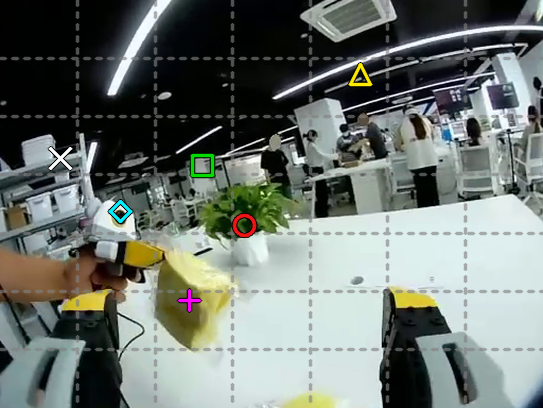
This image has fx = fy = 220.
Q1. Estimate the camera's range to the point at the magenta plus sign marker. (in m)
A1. 0.17 meters

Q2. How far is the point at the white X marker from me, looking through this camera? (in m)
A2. 1.39 meters

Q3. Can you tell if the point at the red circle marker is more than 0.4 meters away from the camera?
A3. Yes

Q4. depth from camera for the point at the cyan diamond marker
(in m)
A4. 0.28 meters

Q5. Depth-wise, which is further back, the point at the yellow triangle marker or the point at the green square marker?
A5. The point at the green square marker

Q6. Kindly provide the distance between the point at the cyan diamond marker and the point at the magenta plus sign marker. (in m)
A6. 0.21 meters

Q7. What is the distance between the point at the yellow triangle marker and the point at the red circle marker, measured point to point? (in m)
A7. 5.06 meters

